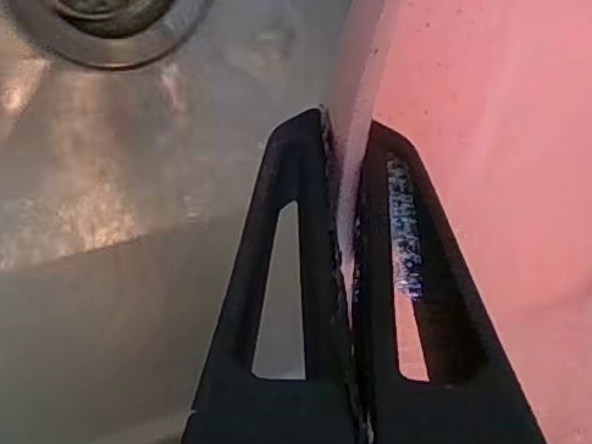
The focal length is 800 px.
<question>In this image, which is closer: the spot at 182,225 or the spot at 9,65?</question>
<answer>the spot at 9,65</answer>
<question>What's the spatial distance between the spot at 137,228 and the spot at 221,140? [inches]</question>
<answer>2.8in</answer>
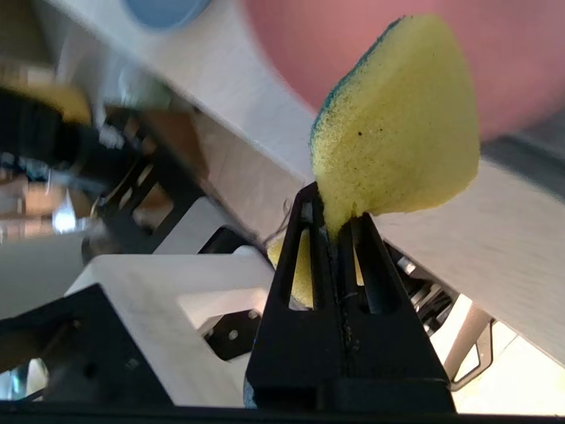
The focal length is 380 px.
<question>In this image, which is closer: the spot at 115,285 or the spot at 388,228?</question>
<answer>the spot at 115,285</answer>
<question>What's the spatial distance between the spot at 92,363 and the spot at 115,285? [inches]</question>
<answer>1.9in</answer>
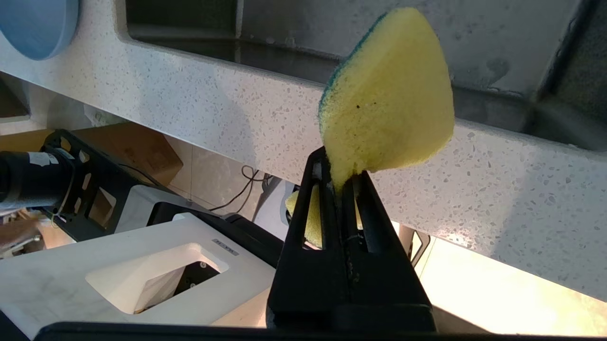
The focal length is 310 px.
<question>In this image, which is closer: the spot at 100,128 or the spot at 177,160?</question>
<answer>the spot at 100,128</answer>
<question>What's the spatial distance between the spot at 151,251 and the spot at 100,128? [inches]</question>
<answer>55.2in</answer>
